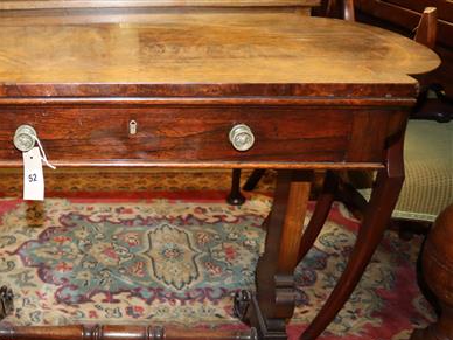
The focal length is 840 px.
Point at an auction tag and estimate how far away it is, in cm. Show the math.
Position in the image: (33, 175)
Edges: (33, 147), (34, 200)
Size in pixels = sqrt((34 - 33)^2 + (200 - 147)^2) = 53 px
True size ≈ 7.7 cm
Distance = focal length * true size / size in pixels = 840 * 7.7 / 53 = 122.0 cm
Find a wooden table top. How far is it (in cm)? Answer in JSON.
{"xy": [141, 61], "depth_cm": 126.0}
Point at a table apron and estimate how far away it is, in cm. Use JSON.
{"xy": [146, 137], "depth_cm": 121.5}
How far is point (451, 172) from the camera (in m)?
1.646
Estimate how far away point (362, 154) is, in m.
1.221
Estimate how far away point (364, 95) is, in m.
1.165
